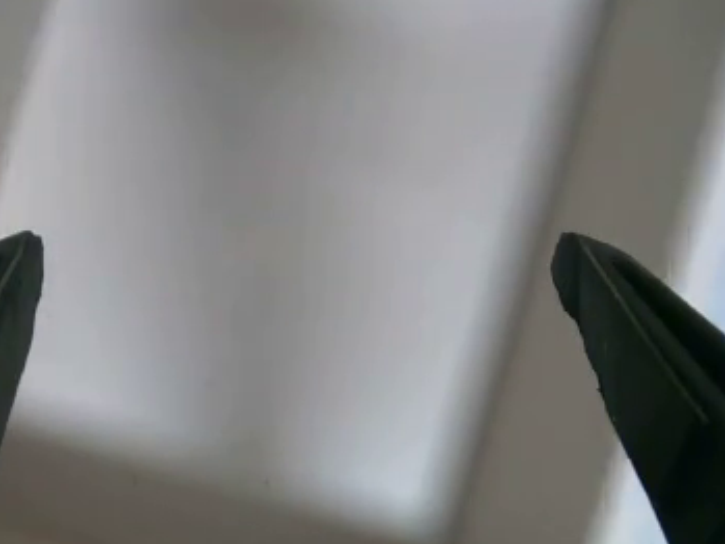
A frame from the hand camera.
> Can you estimate how far the surface at x=106, y=497 is from the surface at x=464, y=397? (in millimeters) Roughly is fine. Number only.
229
> Determine whether the surface at x=250, y=515 is positioned at a distance of less than 290 millimetres from the camera. Answer yes or no.
No.
> How far is the surface at x=354, y=536 from the surface at x=250, y=515? (in millimeters) Roughly is fine. Number only.
65
> What's the length of the vector from the surface at x=223, y=520 to the surface at x=443, y=343? (in millimeters) Roughly is fine. Number only.
173
